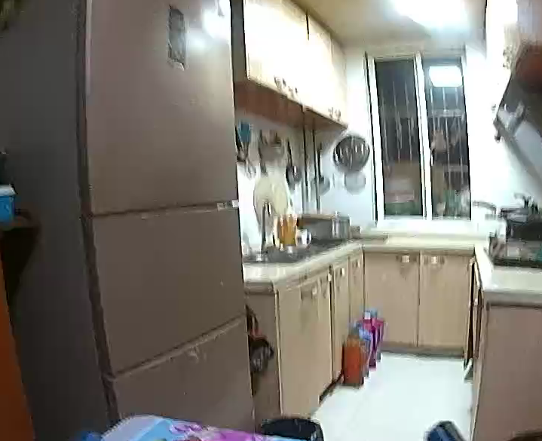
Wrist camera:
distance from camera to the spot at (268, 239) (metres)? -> 3.00
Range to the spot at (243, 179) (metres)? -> 2.76
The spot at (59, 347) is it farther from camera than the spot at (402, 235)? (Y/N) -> N
